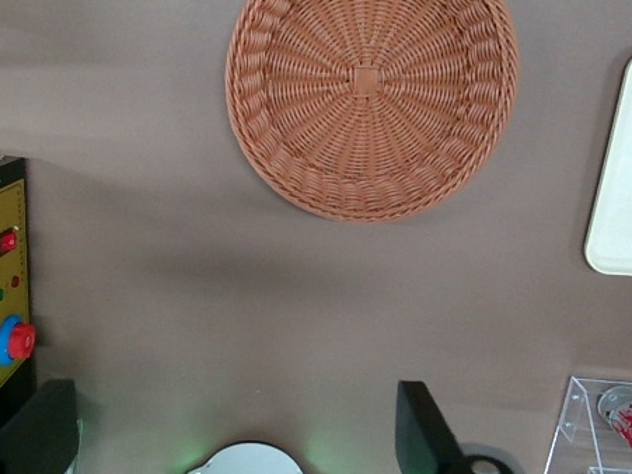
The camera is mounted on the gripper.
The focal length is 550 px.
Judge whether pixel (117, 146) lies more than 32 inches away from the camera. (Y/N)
N
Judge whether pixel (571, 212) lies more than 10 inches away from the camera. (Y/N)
Y
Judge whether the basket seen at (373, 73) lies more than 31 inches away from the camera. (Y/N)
N
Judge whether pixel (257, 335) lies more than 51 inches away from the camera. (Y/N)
N
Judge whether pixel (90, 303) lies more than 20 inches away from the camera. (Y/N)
Y
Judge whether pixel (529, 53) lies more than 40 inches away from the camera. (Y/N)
N
